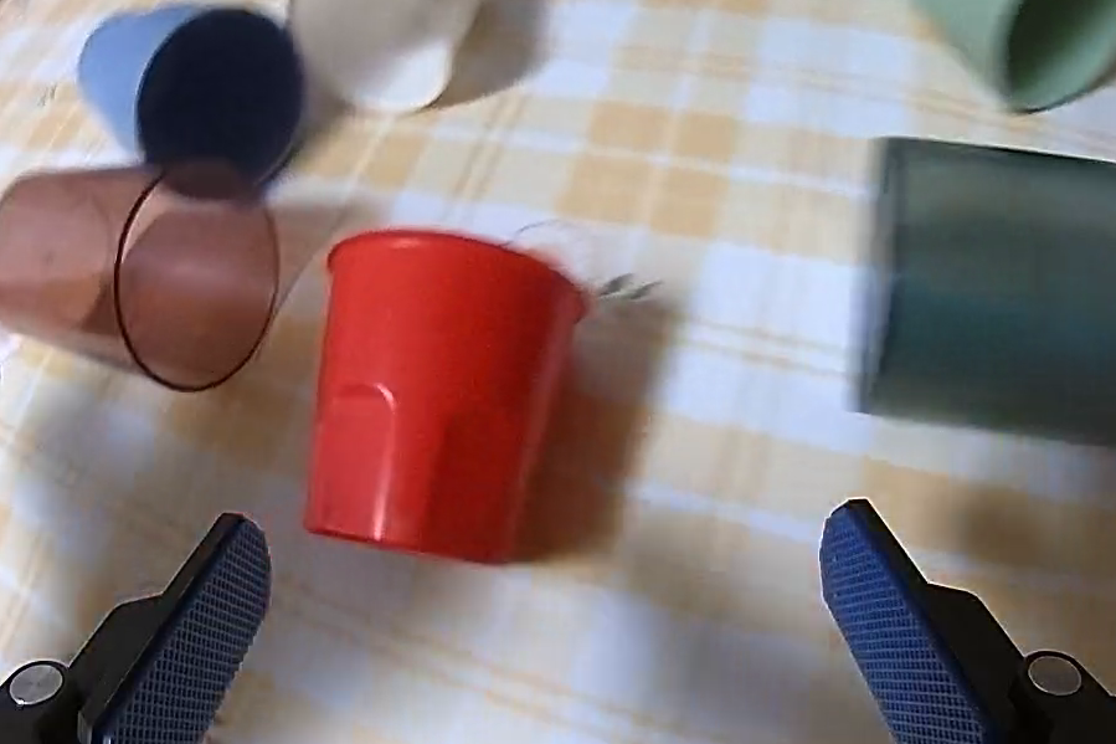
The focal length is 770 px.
the checked tablecloth located at (675, 740) camera distance: 15.7 centimeters
the red cup located at (433, 394) grasp width: 5.3 centimeters
range to the red cup located at (433, 394): 15.4 centimeters
real distance the red cup located at (433, 394) to the checked tablecloth located at (675, 740): 9.8 centimeters
